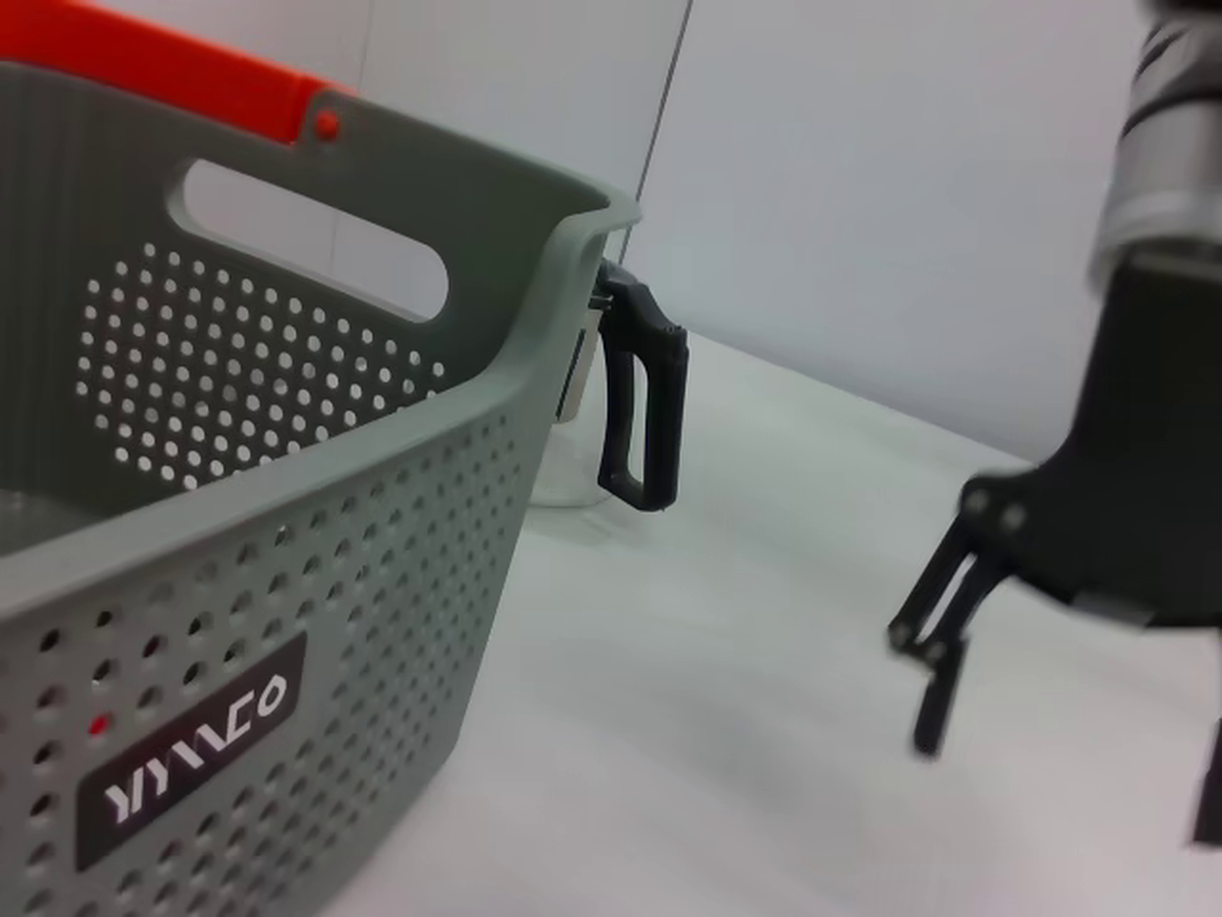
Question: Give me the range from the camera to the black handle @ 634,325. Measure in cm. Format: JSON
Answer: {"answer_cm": 54.2}

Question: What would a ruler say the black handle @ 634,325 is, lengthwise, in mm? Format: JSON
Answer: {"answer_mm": 109}

